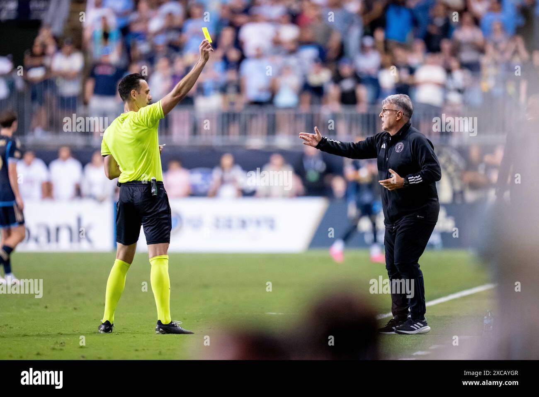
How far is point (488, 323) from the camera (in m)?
8.211
